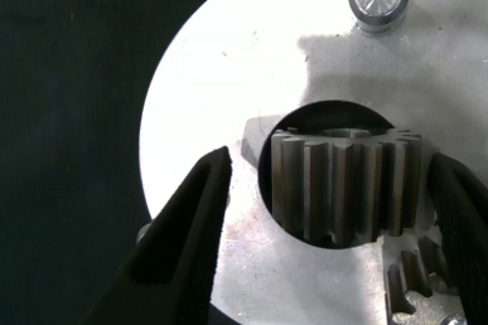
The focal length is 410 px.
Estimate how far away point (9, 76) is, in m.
0.145
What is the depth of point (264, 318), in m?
0.147
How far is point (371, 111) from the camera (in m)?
0.122
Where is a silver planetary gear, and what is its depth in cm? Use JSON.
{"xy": [347, 170], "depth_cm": 10.8}
